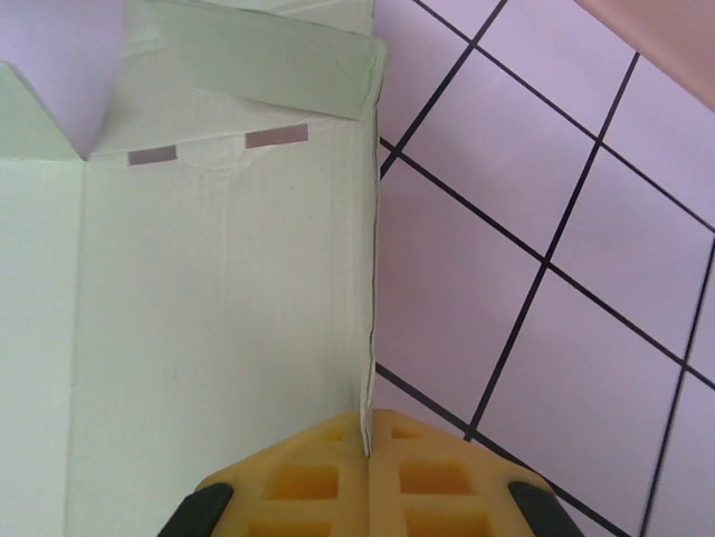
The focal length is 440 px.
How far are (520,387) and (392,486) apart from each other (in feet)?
0.553

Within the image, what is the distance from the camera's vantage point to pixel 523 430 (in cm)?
20.6

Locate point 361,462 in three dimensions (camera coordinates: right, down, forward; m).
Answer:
(0.001, 0.030, 0.069)

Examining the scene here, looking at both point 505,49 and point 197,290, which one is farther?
point 505,49

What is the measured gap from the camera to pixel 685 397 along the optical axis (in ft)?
0.785

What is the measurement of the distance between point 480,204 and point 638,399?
13.2cm

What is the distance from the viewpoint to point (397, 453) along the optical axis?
0.071 meters

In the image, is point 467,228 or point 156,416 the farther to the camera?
point 467,228

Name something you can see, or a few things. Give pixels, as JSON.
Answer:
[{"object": "paper box", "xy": [223, 291]}]

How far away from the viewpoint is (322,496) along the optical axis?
0.232 ft

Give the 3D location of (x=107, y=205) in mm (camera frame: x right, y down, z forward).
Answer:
(-87, -24, 152)

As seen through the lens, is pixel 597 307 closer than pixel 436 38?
Yes

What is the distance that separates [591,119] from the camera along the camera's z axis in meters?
0.281

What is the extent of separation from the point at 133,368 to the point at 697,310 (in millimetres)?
300

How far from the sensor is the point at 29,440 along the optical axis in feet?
0.464

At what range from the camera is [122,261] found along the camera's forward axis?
15.0 centimetres

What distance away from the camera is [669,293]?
25.7 centimetres

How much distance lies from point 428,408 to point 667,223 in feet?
0.664
